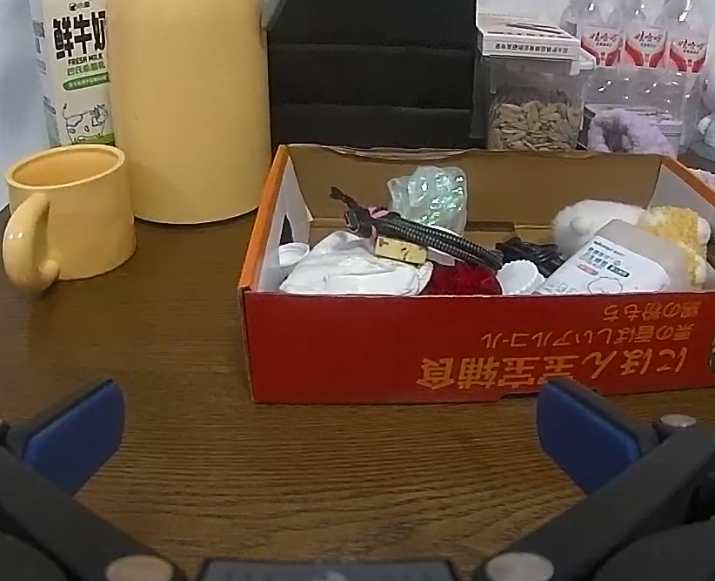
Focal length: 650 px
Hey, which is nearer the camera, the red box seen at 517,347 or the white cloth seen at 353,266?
the red box
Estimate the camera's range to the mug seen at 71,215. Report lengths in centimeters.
43.5cm
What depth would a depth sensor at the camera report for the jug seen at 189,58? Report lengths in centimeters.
47.9cm
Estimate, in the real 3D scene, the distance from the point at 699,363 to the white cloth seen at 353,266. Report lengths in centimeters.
21.6cm
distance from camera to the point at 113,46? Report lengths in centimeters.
48.5cm
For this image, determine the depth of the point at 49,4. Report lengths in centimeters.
52.2cm
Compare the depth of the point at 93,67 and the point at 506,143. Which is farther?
the point at 506,143
